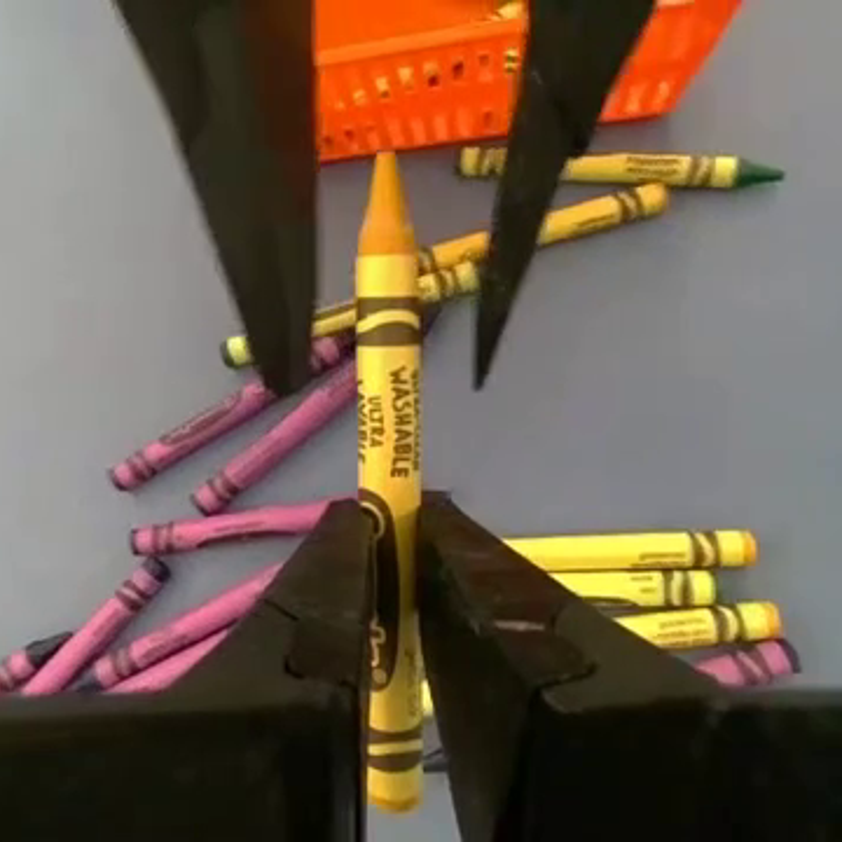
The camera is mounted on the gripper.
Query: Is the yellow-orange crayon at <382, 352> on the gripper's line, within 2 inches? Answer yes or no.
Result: yes
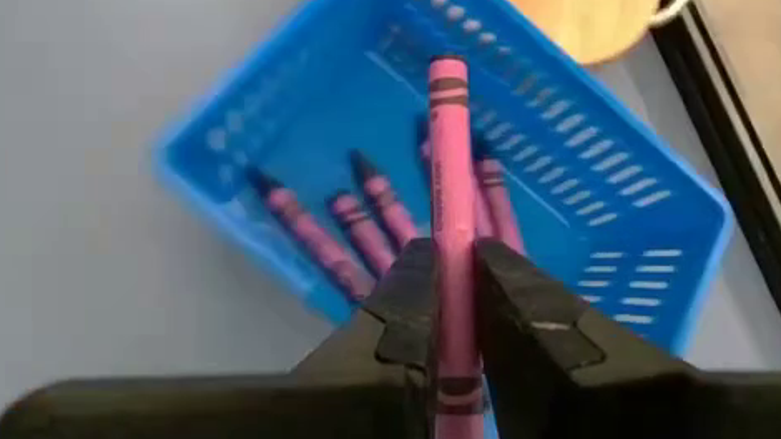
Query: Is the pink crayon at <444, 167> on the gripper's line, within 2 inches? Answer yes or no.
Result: yes
